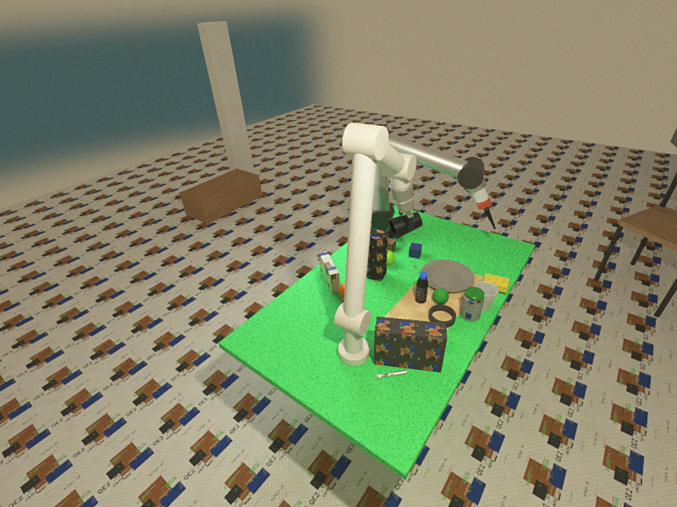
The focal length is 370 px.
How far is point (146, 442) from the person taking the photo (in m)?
1.684

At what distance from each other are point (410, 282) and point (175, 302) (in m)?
1.715

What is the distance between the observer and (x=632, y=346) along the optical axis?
200.3cm

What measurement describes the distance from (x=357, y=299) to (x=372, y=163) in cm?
39.2

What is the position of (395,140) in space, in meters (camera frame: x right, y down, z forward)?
(0.235, -0.464, 1.502)

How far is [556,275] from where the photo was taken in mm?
2523

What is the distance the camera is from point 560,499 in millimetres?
1422

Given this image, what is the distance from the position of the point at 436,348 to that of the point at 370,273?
1.647 feet

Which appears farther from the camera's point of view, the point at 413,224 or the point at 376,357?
the point at 413,224

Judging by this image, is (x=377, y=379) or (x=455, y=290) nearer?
(x=377, y=379)

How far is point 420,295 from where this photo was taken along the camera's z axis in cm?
137.6

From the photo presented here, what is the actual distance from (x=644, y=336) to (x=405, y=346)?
1802 millimetres

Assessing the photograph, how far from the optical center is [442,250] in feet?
5.519

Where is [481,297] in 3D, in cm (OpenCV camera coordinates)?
(48.7, 14.9, 125.0)

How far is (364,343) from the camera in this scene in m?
1.206

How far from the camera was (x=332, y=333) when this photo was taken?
1296mm

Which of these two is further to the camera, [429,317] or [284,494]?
[284,494]
